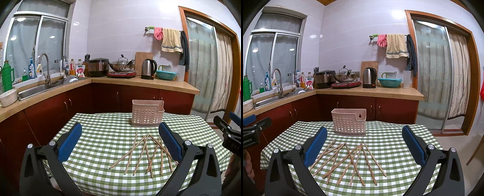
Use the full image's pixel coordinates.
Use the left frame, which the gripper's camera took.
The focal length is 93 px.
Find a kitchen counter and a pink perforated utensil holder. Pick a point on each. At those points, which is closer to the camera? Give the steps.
Kitchen counter: at (143, 82), depth ~ 81.0 cm
Pink perforated utensil holder: at (147, 113), depth ~ 48.2 cm
Compare the depths: 48.2 < 81.0
Closer to the camera: pink perforated utensil holder
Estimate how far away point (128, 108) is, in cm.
95.7
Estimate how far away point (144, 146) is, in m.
0.362
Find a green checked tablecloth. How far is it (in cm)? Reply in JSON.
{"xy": [105, 135], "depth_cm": 44.4}
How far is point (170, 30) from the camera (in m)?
0.897
